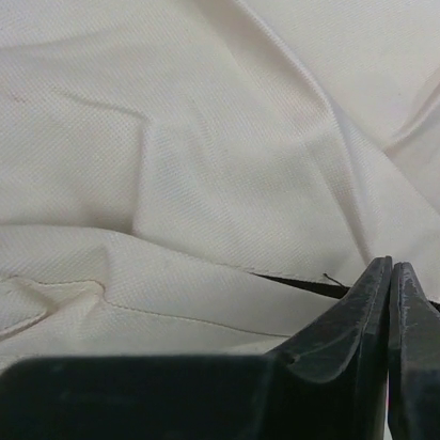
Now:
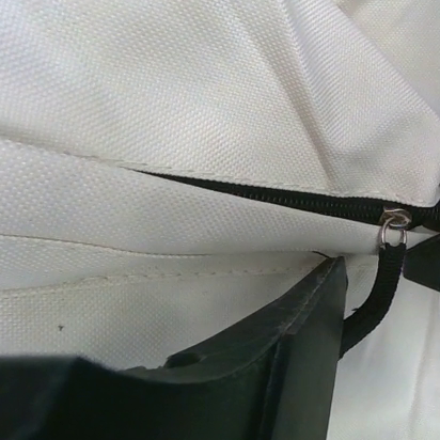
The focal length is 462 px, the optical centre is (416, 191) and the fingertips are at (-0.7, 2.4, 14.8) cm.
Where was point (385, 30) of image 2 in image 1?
[417, 167]
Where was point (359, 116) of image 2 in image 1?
[395, 234]
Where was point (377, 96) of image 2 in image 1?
[409, 219]
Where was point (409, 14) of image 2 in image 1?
[434, 155]
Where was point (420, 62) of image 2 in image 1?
out of view
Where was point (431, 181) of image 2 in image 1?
out of view
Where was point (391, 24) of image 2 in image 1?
[422, 162]
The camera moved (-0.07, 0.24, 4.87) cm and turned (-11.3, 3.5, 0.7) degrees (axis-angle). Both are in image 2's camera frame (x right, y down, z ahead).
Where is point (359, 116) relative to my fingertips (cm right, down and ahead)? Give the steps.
Match in image 1: (395, 234)
Lens distortion: small
Without the rotation = (395, 234) rotated by (11.3, -3.5, -0.7) degrees = (366, 143)
Disparity in y = 143 - 116 = 27 px
Pixels from centre = 143 - 191 = -48 px
Depth = (focal length * move down - pixels from centre * move ahead) / disparity = (462 * 0.24 - (-48) * 4.87) / 27 = (110.88 - (-233.76)) / 27 = 344.64 / 27 = 12.8 cm
Right of the camera = (x - centre x) * depth / focal length = (359 - 416) * 12.8 / 462 = -1.6 cm
Down from the camera = (y - centre y) * depth / focal length = (116 - 191) * 12.8 / 462 = -2.1 cm
Offset = (right, down, depth) - fingertips = (-1.6, -2.1, 12.8) - (-0.7, 2.4, 14.8) = (-0.9, -4.5, -2.0) cm
Would closing now pinch that exact spot? no
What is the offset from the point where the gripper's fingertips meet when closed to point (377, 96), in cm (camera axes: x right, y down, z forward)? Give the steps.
Match in image 1: (409, 219)
Lens distortion: small
Without the rotation = (409, 219) rotated by (11.3, -3.5, -0.7) degrees = (380, 128)
Disparity in y = 128 - 96 = 32 px
Pixels from centre = 128 - 191 = -63 px
Depth = (focal length * move down - pixels from centre * move ahead) / disparity = (462 * 0.24 - (-63) * 4.87) / 32 = (110.88 - (-306.81)) / 32 = 417.69 / 32 = 13.1 cm
Right of the camera = (x - centre x) * depth / focal length = (377 - 416) * 13.1 / 462 = -1.1 cm
Down from the camera = (y - centre y) * depth / focal length = (96 - 191) * 13.1 / 462 = -2.7 cm
Offset = (right, down, depth) - fingertips = (-1.1, -2.7, 13.1) - (-0.7, 2.4, 14.8) = (-0.4, -5.1, -1.7) cm
Would closing now pinch that exact spot? no
